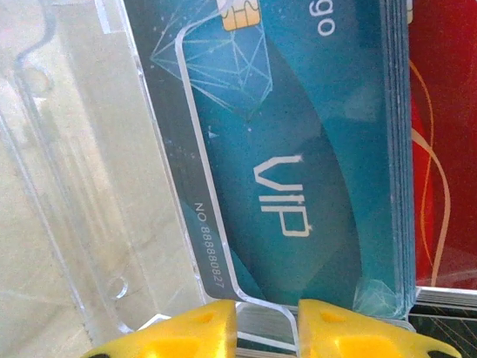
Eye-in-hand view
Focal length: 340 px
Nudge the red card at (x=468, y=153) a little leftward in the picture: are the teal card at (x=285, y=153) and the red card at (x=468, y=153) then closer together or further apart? closer together
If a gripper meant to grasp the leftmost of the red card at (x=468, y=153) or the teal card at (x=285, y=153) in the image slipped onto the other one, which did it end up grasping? the red card
